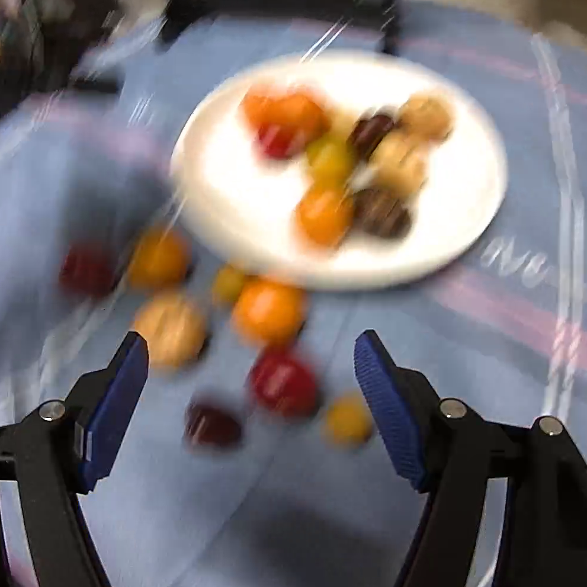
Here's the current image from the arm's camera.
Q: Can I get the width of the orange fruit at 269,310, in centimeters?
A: It measures about 3.9cm.
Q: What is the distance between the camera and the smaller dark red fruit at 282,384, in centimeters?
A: I'd say 16.8cm.
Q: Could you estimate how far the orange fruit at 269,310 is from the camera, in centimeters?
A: Approximately 19.6cm.
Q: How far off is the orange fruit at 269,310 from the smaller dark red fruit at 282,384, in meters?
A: Around 0.043m.
